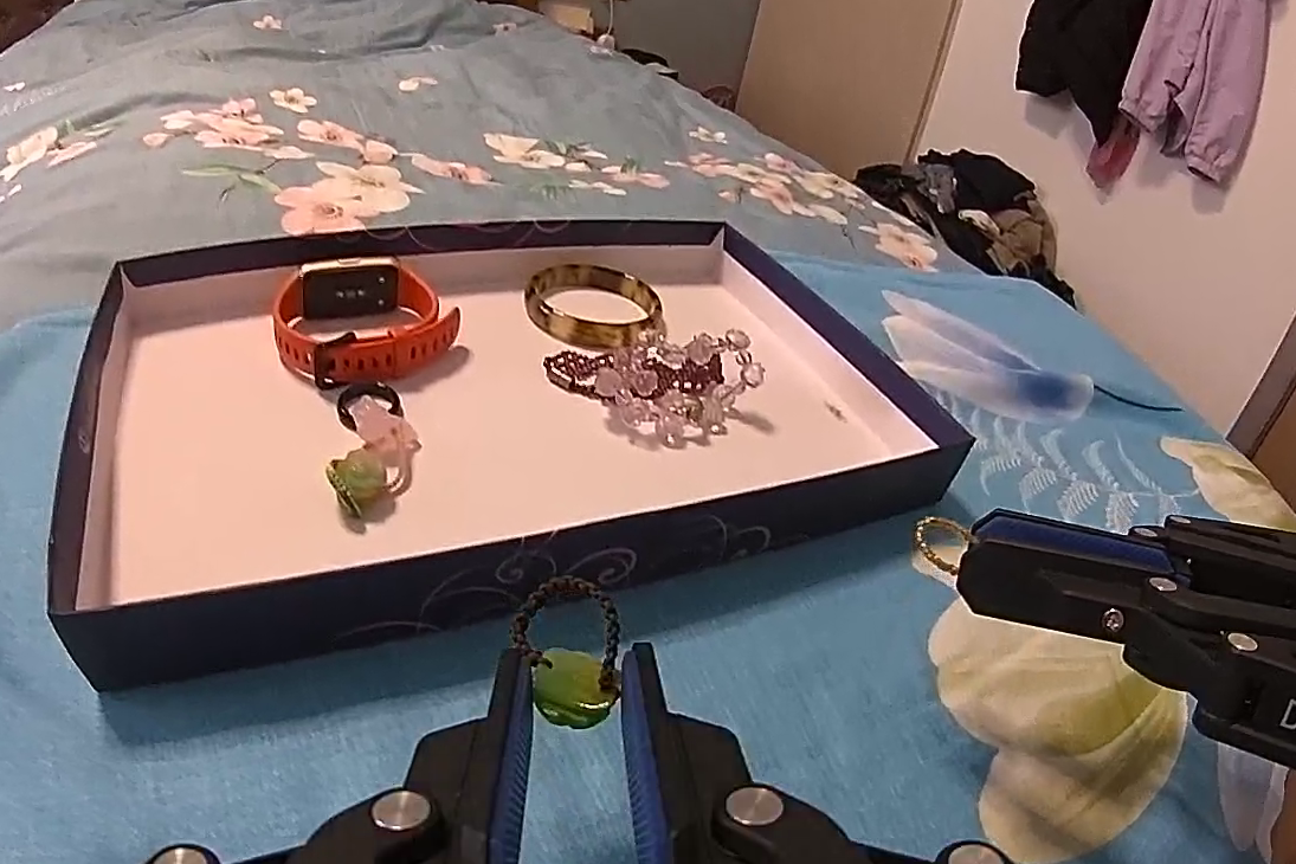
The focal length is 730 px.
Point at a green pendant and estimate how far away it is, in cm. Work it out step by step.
Location: (566, 684)
Endpoints: (575, 651), (575, 728)
Apparent size = 728 - 651 = 77 px
Real size ≈ 1.4 cm
Depth = focal length × real size / apparent size = 730 × 1.4 / 77 = 13.3 cm
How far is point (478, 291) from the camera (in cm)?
32.3
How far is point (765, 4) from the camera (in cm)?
217.7
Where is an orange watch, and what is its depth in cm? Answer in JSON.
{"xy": [329, 289], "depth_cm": 27.9}
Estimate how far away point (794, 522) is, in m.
0.222
